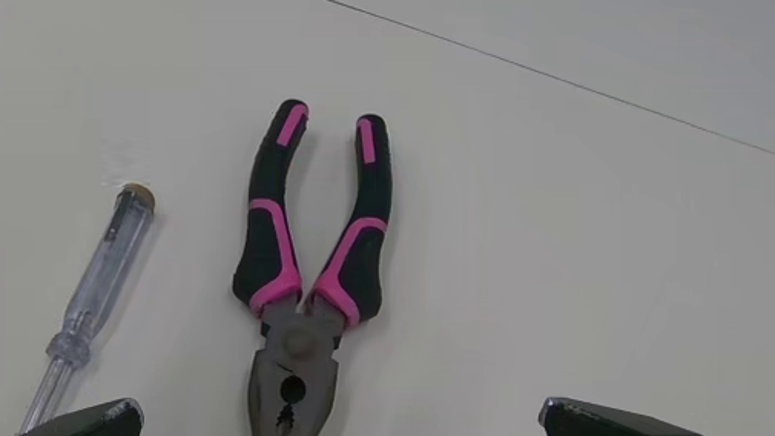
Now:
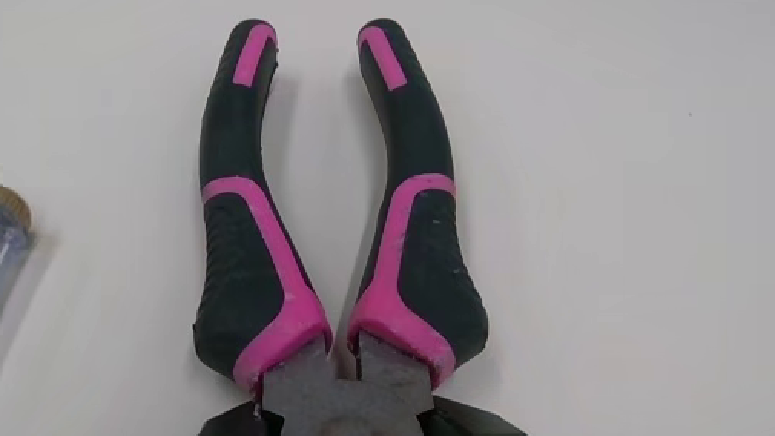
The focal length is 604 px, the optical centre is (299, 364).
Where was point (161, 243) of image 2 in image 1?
[226, 228]
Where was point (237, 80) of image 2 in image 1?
[278, 141]
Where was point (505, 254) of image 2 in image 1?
[416, 259]
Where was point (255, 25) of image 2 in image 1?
[295, 104]
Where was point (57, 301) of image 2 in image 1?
[168, 253]
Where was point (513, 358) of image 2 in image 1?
[406, 315]
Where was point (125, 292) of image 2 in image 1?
[204, 253]
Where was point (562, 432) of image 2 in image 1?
[422, 354]
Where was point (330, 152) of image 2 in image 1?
[328, 186]
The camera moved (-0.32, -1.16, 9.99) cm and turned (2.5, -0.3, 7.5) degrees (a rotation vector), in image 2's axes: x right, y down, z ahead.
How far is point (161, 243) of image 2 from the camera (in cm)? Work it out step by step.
In image 1: (226, 228)
Lens distortion: small
Corrected for the turn = (226, 228) rotated by (-2.5, 0.3, -7.5) degrees = (215, 266)
Shift in x = 215 - 161 = 54 px
Pixels from centre = 215 - 299 = -84 px
Depth = (focal length × move right - pixels from centre × move ahead) / shift = (604 × (-0.32) - (-84) × 9.99) / 54 = (-193.28 - (-839.16)) / 54 = 645.88 / 54 = 12.0 cm
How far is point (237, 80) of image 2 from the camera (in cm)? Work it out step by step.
In image 1: (278, 141)
Lens distortion: small
Corrected for the turn = (278, 141) rotated by (-2.5, 0.3, -7.5) degrees = (255, 175)
Shift in y = 175 - 80 = 95 px
Pixels from centre = 175 - 364 = -189 px
Depth = (focal length × move down - pixels from centre × move ahead) / shift = (604 × (-1.16) - (-189) × 9.99) / 95 = (-700.64 - (-1888.11)) / 95 = 1187.47 / 95 = 12.5 cm
